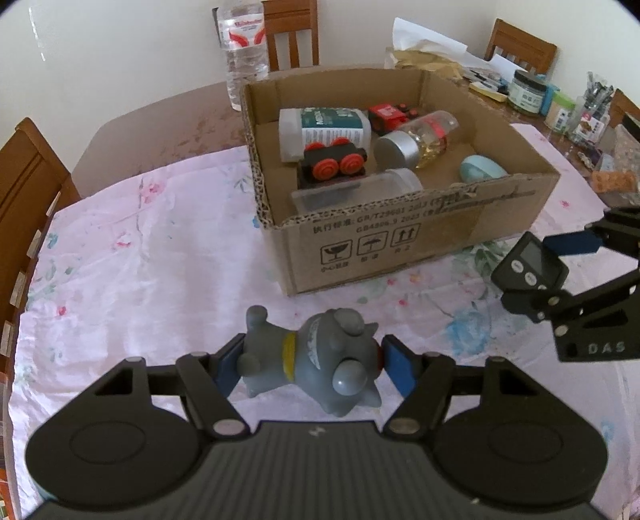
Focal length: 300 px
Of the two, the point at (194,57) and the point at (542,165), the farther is the point at (194,57).
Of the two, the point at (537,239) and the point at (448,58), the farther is the point at (448,58).
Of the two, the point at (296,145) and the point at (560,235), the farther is the point at (296,145).
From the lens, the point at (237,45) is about 0.306 metres away.
